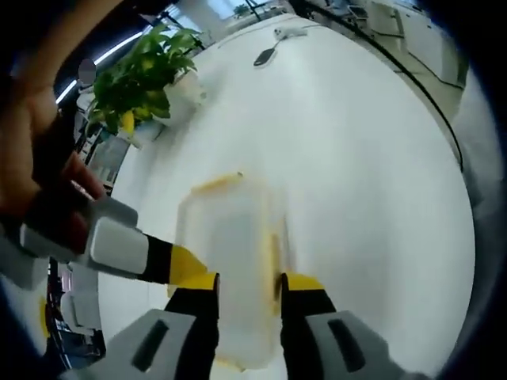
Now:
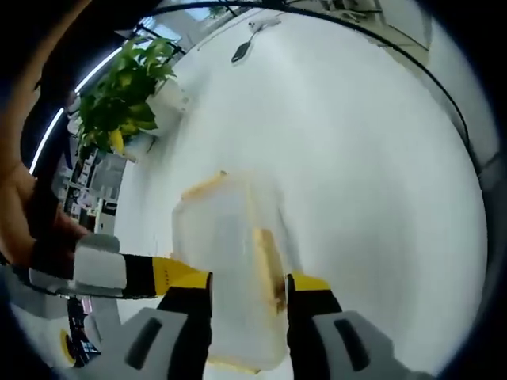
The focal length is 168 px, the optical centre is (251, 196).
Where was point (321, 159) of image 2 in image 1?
[331, 174]
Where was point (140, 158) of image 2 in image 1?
[145, 145]
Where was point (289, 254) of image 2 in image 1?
[291, 258]
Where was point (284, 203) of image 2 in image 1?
[292, 209]
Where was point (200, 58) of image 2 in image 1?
[220, 57]
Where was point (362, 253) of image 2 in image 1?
[358, 264]
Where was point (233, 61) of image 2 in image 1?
[255, 65]
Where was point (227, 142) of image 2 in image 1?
[242, 144]
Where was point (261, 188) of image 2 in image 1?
[271, 193]
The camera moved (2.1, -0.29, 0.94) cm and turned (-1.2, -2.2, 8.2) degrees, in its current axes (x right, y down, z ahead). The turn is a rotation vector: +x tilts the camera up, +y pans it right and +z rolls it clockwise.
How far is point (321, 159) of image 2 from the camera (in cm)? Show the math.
Match in image 1: (331, 174)
Lens distortion: too large to triangulate
Depth by eye ≈ 17.1 cm
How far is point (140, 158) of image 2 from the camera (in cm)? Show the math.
Match in image 1: (145, 145)
Lens distortion: too large to triangulate
Depth by eye ≈ 58.4 cm
